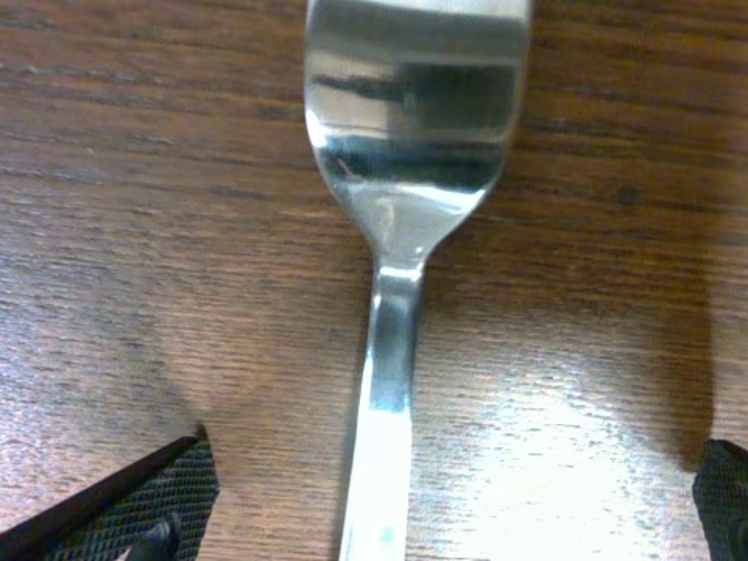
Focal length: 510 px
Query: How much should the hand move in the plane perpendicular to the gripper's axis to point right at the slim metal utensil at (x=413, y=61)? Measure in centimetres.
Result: left: 0.4, up: 7.0
